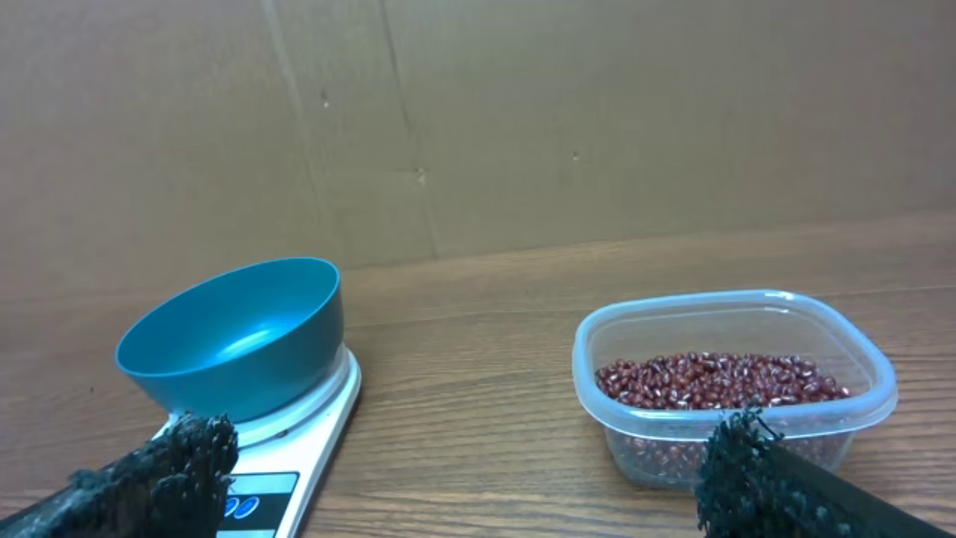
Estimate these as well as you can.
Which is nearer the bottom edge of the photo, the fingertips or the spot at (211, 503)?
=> The spot at (211, 503)
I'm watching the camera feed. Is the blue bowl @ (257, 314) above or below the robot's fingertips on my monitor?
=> Above
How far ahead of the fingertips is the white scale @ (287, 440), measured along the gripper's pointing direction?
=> 19.0 centimeters
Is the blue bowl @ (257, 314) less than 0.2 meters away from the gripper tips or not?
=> No
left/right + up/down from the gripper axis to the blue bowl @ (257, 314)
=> Left 20.5 centimeters, down 15.7 centimeters
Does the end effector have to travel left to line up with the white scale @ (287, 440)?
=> Yes
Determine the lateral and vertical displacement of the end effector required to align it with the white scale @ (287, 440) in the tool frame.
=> Left 13.5 centimeters, down 18.5 centimeters
